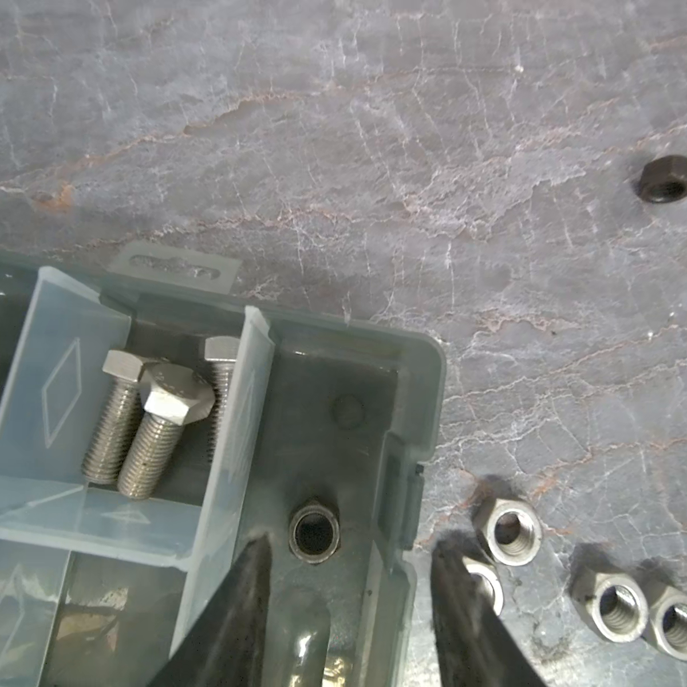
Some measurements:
I need the approach-axis distance from the fingertips to the dark hex nut.
5 centimetres
Does the extended centerline of the gripper come within 4 centimetres of the dark hex nut? (yes/no)
no
